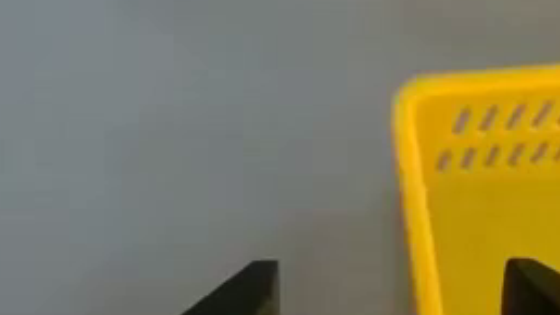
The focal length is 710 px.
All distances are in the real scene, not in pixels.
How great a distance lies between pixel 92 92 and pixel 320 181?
0.073 metres

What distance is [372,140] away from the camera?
0.696 feet

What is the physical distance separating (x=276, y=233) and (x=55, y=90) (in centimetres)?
7.9

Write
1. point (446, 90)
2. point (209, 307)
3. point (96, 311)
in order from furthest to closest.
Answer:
point (96, 311) → point (446, 90) → point (209, 307)

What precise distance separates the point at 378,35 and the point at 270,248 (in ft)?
0.244

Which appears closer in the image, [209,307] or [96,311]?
[209,307]

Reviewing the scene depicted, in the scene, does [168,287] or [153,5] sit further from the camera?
[153,5]

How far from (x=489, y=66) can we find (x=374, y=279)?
76mm

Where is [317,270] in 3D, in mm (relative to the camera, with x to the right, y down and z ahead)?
(11, 32, 202)

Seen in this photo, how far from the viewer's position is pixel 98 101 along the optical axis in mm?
217

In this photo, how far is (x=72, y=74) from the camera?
21.9 centimetres

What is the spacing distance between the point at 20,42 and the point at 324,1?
93 mm

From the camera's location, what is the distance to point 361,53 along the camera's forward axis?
0.220 metres

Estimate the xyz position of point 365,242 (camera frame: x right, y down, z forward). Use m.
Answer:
(0.025, 0.025, 0.204)

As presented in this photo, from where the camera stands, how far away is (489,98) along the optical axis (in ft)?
0.530

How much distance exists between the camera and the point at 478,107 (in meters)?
0.166

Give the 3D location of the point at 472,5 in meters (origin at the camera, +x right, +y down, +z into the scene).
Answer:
(0.062, -0.049, 0.224)

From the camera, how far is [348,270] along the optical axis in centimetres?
20.2

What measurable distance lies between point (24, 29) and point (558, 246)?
6.82 inches

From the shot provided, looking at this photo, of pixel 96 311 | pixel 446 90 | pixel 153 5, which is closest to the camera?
pixel 446 90

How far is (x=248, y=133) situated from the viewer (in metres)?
0.213

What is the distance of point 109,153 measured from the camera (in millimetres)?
213

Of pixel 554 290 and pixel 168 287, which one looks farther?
pixel 168 287
